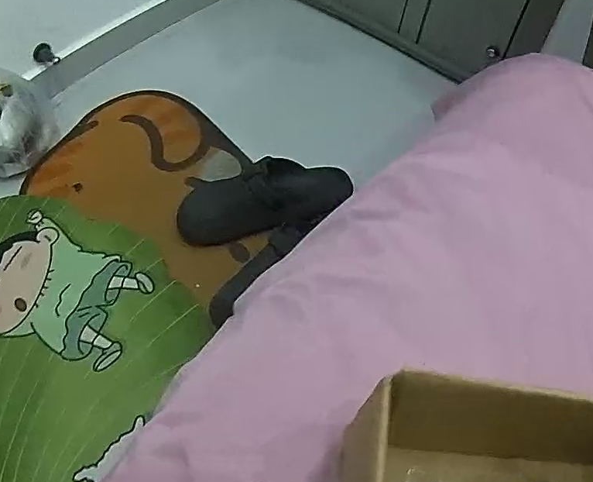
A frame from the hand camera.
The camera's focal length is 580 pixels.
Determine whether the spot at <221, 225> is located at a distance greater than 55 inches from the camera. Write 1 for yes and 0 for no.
0

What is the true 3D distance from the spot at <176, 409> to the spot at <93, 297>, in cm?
61.8 centimetres

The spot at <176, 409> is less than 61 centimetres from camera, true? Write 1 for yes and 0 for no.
1

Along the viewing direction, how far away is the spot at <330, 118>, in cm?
118.0 centimetres

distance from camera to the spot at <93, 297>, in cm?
88.1 centimetres

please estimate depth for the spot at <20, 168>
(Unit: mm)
1025 millimetres

